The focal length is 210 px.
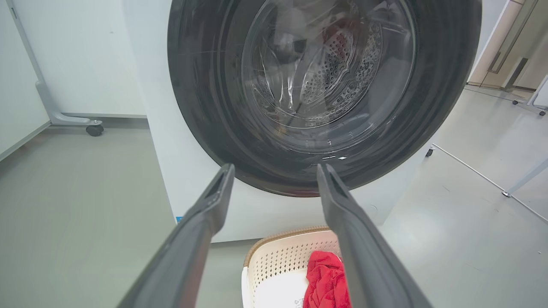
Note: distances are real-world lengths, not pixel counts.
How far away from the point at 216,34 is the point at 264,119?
14.9cm

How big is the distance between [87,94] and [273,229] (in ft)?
3.362

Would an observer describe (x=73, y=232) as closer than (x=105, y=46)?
Yes

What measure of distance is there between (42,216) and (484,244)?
1.395 metres

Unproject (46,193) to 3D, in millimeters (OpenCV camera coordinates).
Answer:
(-735, 94, 632)

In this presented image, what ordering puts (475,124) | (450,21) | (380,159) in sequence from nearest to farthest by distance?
1. (450,21)
2. (380,159)
3. (475,124)

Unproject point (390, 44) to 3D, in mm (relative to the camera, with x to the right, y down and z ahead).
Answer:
(195, -202, 344)

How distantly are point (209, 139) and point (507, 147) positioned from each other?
2033mm

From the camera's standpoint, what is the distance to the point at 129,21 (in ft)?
0.838

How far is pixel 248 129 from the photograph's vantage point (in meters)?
0.360

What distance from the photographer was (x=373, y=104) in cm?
40.6

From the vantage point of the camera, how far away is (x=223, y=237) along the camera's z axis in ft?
1.744

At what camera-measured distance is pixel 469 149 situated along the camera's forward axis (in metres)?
1.269

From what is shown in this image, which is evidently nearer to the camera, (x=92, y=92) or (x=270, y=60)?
(x=270, y=60)

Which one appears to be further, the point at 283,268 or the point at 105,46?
the point at 105,46

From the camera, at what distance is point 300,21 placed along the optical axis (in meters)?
0.306

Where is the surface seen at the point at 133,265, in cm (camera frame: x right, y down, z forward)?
(-34.3, 24.6, 49.3)

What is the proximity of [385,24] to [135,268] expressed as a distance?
28.16 inches

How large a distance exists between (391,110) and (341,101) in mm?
96

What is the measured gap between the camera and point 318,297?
0.425 meters

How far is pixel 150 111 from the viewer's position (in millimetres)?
328

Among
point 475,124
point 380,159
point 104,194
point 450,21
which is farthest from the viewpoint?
point 475,124

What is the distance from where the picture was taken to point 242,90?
13.04 inches
